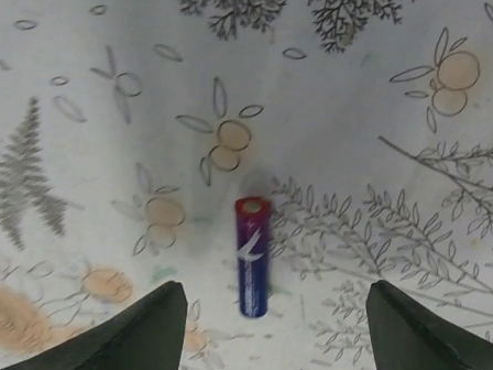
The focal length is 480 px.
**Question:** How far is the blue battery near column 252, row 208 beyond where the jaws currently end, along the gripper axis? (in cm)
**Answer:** 1.7

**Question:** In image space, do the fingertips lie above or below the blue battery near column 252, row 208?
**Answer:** below

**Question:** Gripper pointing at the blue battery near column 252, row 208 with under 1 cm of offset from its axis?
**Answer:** nope

